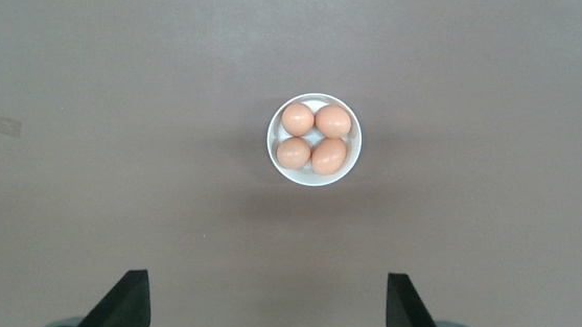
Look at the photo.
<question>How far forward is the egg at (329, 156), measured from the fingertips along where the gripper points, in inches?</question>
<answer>about 14.0 inches</answer>
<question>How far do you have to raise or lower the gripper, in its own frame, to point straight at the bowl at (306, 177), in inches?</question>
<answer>1.5 inches down</answer>
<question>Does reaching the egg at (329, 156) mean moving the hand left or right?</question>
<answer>right</answer>
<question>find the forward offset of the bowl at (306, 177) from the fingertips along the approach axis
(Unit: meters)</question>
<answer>about 0.366 meters</answer>
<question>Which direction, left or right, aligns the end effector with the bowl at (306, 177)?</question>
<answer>right</answer>
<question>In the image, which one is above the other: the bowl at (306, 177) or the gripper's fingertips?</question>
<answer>the bowl at (306, 177)</answer>
